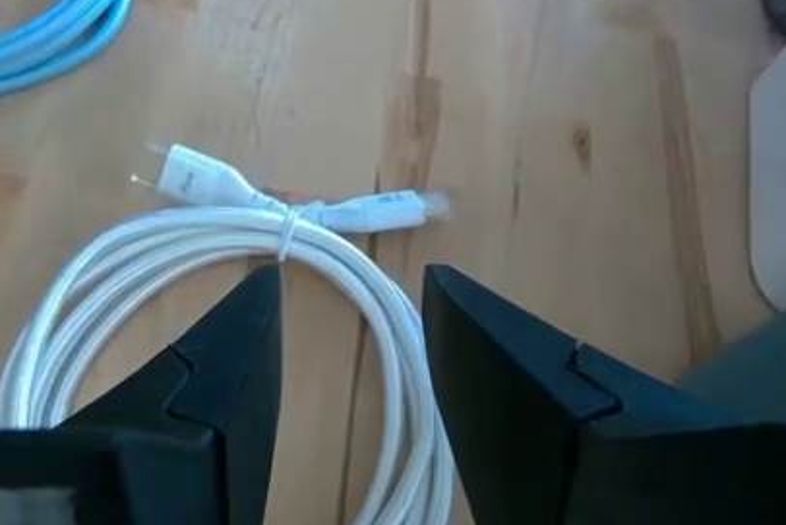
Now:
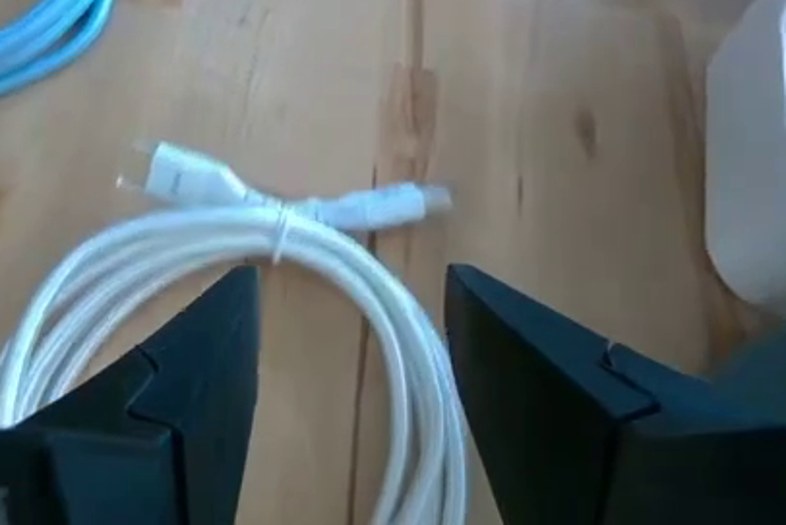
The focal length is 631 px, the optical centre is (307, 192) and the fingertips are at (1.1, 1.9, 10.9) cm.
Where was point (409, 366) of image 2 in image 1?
[403, 362]
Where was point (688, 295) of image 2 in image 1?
[667, 301]
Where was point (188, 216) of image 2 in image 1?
[198, 214]
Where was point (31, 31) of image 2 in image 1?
[51, 30]
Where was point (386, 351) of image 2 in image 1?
[381, 348]
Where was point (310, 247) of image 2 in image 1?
[314, 248]
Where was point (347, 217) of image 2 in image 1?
[349, 220]
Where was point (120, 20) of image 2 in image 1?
[138, 20]
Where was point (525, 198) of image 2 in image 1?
[520, 206]
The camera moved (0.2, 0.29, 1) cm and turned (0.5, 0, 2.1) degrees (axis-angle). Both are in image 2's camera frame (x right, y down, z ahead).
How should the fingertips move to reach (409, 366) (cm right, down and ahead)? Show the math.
Match in image 1: (403, 362)
Lens distortion: small
With the camera's turn undone = (403, 362) rotated by (-0.5, 0, -2.1) degrees = (410, 364)
Shift in y = 364 - 366 = -2 px, too small to triangulate
Depth ≈ 18.9 cm
Right of the camera = (x - centre x) * depth / focal length = (409 - 307) * 18.9 / 631 = 3.1 cm
Down from the camera = (y - centre y) * depth / focal length = (366 - 192) * 18.9 / 631 = 5.2 cm
From the fingertips = (right, down, depth) - fingertips = (3.1, 5.2, 18.9) - (1.1, 1.9, 10.9) = (2.0, 3.3, 8.0) cm
Between the fingers? no
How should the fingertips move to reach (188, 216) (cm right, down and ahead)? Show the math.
Match in image 1: (198, 214)
Lens distortion: small
With the camera's turn undone = (198, 214) rotated by (-0.5, 0, -2.1) degrees = (199, 223)
Shift in x = 199 - 188 = 11 px
Pixels from centre = 199 - 307 = -108 px
Depth = (focal length * move right - pixels from centre * move ahead) / shift = (631 * 0.2 - (-108) * 1) / 11 = (126.2 - (-108)) / 11 = 234.2 / 11 = 21.3 cm
Right of the camera = (x - centre x) * depth / focal length = (188 - 307) * 21.3 / 631 = -4.0 cm
Down from the camera = (y - centre y) * depth / focal length = (216 - 192) * 21.3 / 631 = 0.8 cm
From the fingertips = (right, down, depth) - fingertips = (-4.0, 0.8, 21.3) - (1.1, 1.9, 10.9) = (-5.1, -1.1, 10.4) cm
Between the fingers? no
